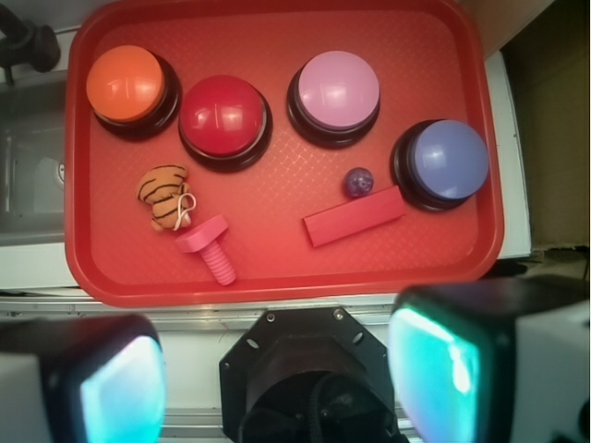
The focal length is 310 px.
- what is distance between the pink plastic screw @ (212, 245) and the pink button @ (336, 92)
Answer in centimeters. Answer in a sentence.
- A string stretched from the pink plastic screw @ (212, 245) to the pink button @ (336, 92) would measure 17 cm.
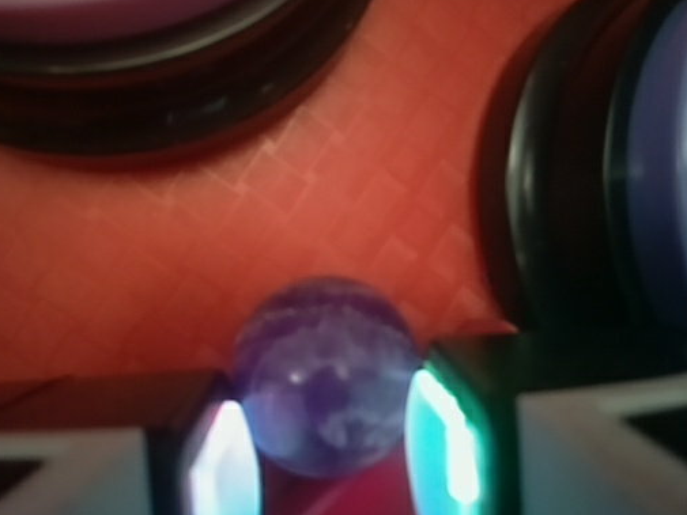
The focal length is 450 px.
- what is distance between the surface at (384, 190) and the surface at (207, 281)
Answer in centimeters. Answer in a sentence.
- A string stretched from the surface at (384, 190) to the surface at (207, 281) would measure 3 cm.
